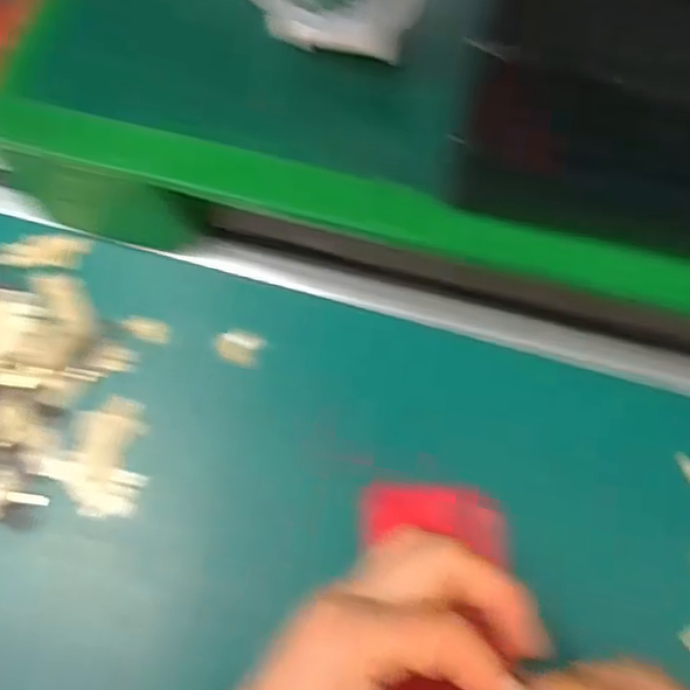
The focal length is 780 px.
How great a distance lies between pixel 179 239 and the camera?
1.469ft

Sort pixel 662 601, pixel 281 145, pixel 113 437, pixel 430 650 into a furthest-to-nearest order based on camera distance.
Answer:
1. pixel 662 601
2. pixel 281 145
3. pixel 113 437
4. pixel 430 650

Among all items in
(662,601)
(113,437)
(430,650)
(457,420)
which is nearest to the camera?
(430,650)

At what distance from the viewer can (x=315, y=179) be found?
468 millimetres

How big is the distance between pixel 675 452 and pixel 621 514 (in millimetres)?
58

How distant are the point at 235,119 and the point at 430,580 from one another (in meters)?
0.279

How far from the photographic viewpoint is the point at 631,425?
566mm

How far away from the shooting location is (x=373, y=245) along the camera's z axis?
48.9 cm

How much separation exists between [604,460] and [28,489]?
15.09 inches

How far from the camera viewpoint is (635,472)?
1.852ft

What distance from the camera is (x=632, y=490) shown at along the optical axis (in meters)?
0.564

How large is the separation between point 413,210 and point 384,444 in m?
0.212

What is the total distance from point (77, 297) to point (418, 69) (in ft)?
0.796

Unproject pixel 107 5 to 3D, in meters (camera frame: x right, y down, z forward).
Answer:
(-0.122, -0.174, 0.377)

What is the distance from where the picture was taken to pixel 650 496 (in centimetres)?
55.7

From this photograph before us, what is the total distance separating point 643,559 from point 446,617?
330 mm

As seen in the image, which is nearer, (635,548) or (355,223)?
(355,223)

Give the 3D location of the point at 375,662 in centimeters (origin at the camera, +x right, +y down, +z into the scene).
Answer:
(1.0, 10.0, 26.9)

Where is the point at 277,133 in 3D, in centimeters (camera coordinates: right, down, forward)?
(-4.1, -12.7, 45.4)

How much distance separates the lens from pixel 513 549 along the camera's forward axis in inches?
23.56

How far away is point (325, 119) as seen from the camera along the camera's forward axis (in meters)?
0.461

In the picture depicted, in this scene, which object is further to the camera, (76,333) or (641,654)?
(641,654)

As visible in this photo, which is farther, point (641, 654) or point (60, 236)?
point (641, 654)
